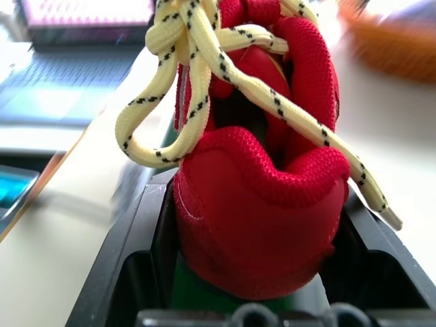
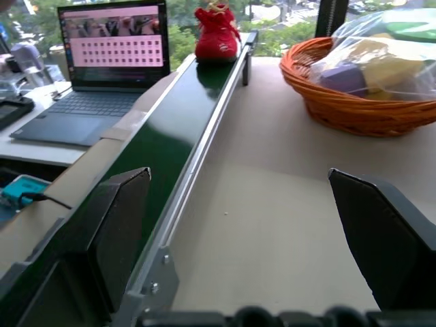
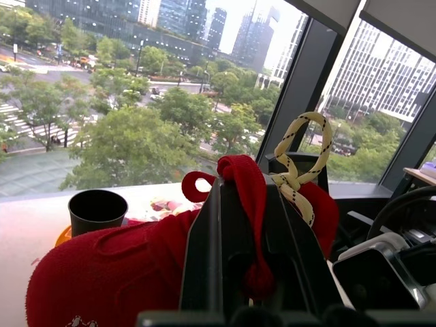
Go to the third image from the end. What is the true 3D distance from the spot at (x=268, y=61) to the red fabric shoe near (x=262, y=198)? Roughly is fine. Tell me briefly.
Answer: Roughly 0.04m in a straight line.
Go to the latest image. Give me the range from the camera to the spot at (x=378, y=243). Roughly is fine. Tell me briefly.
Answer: It's roughly 0.19m from the lens.
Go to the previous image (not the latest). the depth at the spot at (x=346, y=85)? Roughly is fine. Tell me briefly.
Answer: Around 0.36m.
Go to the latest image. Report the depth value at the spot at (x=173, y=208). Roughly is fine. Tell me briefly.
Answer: It's roughly 0.77m from the lens.
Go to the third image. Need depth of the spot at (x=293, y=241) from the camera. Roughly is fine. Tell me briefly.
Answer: 0.06m or so.
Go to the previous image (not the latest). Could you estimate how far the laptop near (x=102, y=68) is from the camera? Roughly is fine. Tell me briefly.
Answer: Its depth is about 0.76m.
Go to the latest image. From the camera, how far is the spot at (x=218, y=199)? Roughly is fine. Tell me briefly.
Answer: Roughly 0.08m from the viewpoint.
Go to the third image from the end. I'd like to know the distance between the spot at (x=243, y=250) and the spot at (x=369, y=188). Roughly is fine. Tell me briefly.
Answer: I'd say 0.04m.
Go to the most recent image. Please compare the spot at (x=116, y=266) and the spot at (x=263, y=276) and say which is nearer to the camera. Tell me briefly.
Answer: The spot at (x=263, y=276), by the look of it.
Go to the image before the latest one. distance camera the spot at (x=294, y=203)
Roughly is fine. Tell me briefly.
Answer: Roughly 0.29m from the viewpoint.
